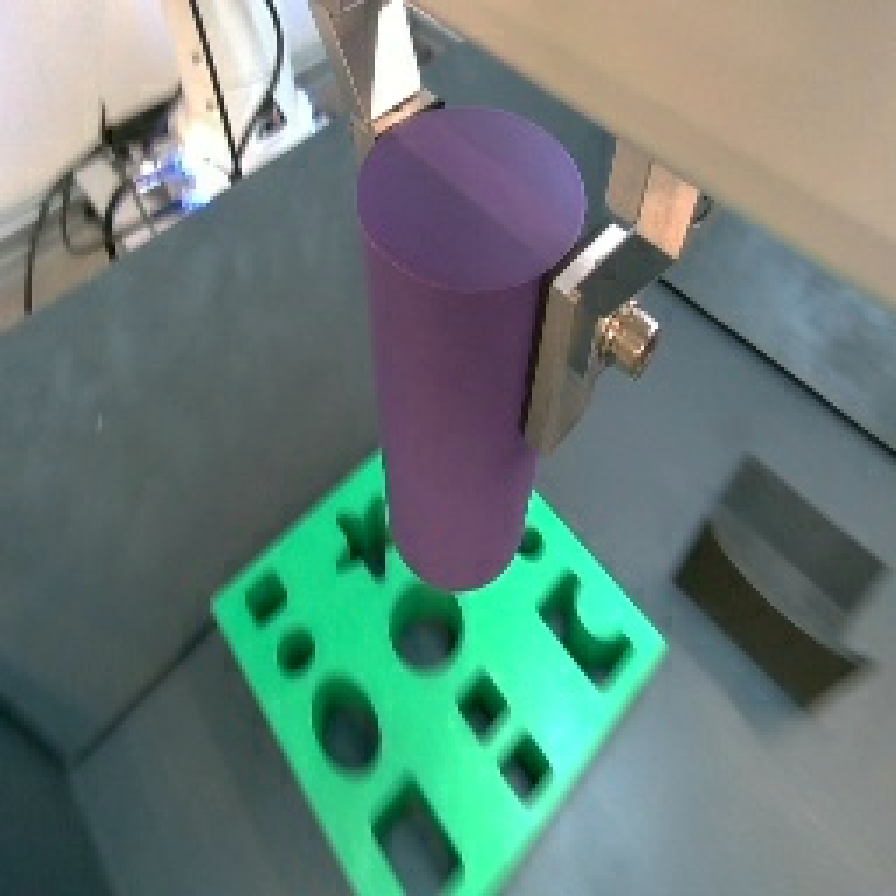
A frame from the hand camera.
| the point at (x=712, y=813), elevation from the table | 0.0 cm. |
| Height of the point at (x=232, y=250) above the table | 14.1 cm. |
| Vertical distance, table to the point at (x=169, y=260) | 15.3 cm. |
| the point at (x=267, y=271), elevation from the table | 12.3 cm. |
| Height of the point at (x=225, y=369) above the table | 9.6 cm. |
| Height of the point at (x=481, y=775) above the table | 4.9 cm. |
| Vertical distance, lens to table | 42.0 cm. |
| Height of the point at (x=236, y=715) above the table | 0.0 cm. |
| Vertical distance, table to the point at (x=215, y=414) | 8.2 cm. |
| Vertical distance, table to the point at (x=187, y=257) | 15.0 cm. |
